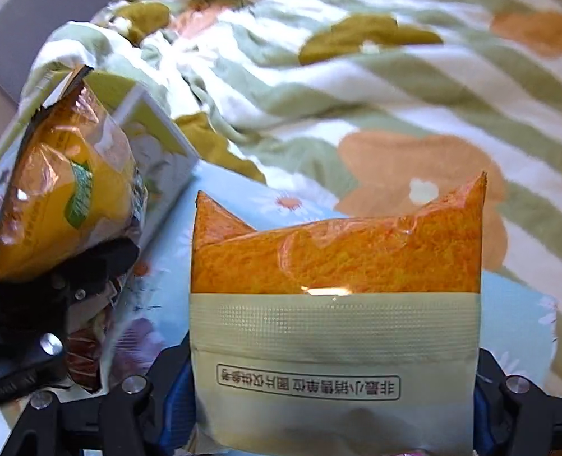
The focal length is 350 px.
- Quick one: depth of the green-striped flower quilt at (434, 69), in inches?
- The distance from the camera to the green-striped flower quilt at (434, 69) is 21.6 inches.
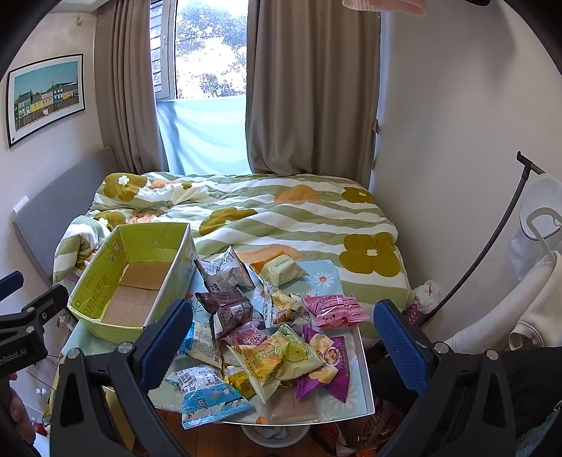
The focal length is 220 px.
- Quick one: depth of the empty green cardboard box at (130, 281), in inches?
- The distance from the camera to the empty green cardboard box at (130, 281) is 19.9 inches.
